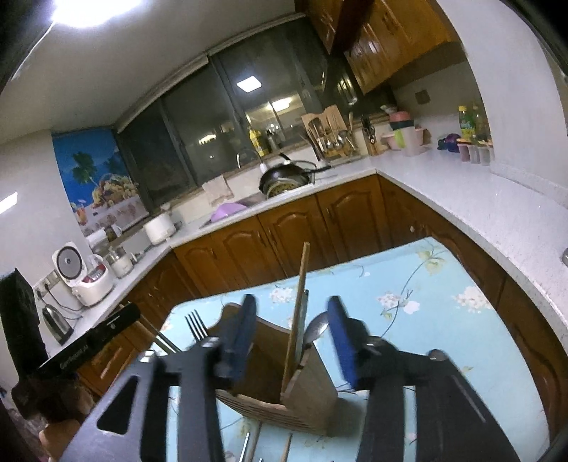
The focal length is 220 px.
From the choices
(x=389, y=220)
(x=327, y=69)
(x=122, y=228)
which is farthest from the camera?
(x=122, y=228)

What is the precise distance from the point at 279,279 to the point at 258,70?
1.72 meters

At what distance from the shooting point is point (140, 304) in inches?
40.21

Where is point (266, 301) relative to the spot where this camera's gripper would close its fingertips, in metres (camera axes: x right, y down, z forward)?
(-0.052, 0.097, 0.365)

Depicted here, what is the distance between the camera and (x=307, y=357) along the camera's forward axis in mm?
175

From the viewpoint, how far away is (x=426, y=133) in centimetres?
115.7

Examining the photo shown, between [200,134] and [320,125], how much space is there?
3.709ft

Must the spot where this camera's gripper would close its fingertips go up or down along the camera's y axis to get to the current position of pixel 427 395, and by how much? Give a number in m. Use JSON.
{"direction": "down", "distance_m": 0.017}

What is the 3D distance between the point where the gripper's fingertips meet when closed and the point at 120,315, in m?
0.16

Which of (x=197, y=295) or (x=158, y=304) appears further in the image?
(x=197, y=295)

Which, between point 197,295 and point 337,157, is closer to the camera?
point 337,157

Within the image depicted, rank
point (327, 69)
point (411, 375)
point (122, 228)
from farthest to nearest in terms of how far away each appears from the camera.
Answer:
point (122, 228) > point (327, 69) > point (411, 375)

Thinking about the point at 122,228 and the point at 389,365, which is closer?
the point at 389,365

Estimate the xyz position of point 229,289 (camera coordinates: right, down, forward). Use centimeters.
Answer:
(-42.8, 33.1, 152.3)

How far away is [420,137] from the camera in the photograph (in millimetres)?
1080

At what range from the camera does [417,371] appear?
6.1cm

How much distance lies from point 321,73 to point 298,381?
6.469 ft

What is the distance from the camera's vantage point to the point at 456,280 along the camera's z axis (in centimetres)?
30.8

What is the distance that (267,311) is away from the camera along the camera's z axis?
0.46 metres

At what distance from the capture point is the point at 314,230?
1.24m

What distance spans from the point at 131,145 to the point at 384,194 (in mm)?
2474

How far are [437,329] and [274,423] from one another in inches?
10.52

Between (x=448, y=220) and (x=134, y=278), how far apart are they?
146.1 cm

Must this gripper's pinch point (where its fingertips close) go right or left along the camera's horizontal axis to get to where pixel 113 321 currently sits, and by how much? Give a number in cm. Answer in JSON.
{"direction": "left", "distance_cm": 15.5}

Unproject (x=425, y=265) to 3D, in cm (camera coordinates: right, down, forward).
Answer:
(27.6, 4.3, 37.7)

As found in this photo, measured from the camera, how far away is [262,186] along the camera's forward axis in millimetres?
1315

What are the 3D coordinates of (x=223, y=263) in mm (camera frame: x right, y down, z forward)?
(-433, 128, 1416)
